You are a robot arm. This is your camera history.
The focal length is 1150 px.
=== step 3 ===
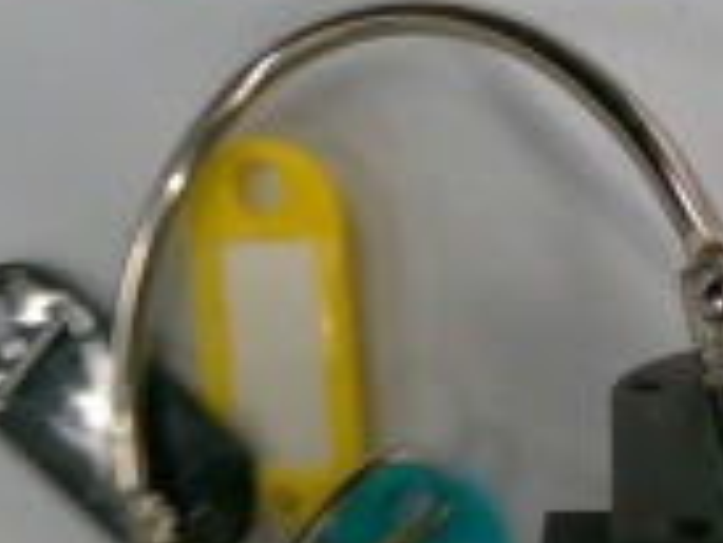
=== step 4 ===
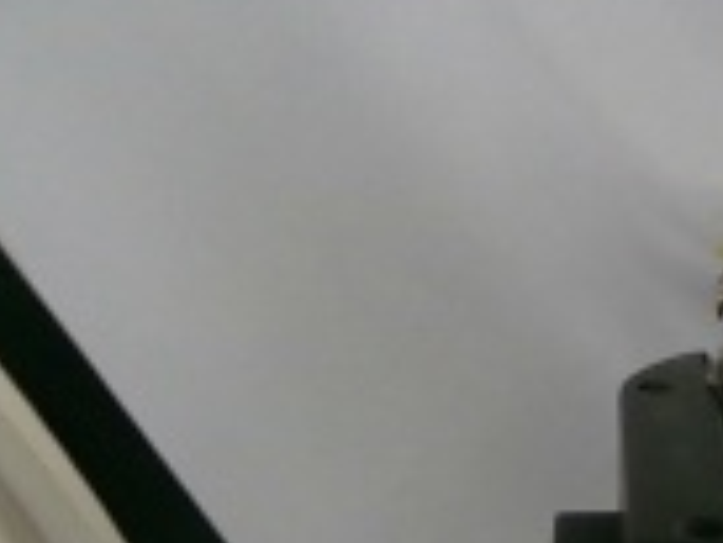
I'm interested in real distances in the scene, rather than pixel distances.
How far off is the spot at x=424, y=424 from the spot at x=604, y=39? approx. 11.5 cm
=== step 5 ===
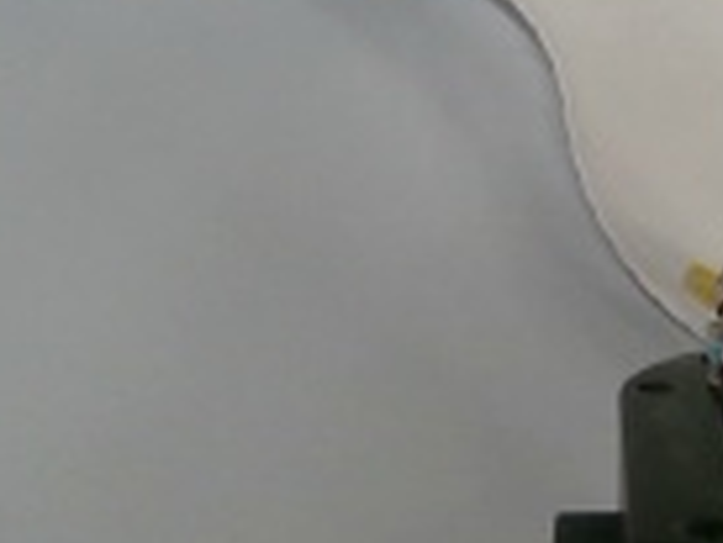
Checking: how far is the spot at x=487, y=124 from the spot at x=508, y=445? approx. 9.1 cm
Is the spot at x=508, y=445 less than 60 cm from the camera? yes
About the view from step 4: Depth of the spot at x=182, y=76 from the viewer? approx. 35.3 cm
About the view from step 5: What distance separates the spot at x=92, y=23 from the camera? approx. 38.0 cm
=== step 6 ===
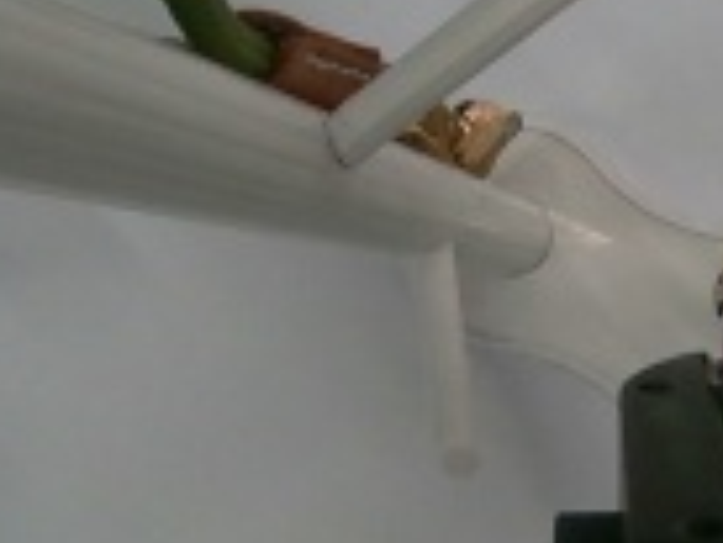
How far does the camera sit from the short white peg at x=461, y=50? approx. 14.4 cm
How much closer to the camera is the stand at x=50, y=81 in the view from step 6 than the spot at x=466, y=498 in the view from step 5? 21.7 cm
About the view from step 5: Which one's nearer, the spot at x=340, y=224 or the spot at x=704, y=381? the spot at x=704, y=381
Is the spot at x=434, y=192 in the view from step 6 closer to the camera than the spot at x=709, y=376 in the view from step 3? no
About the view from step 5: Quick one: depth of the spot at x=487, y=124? approx. 32.9 cm
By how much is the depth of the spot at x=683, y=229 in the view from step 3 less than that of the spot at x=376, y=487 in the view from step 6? 19.6 cm
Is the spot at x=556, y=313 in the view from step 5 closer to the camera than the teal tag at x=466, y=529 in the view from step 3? no
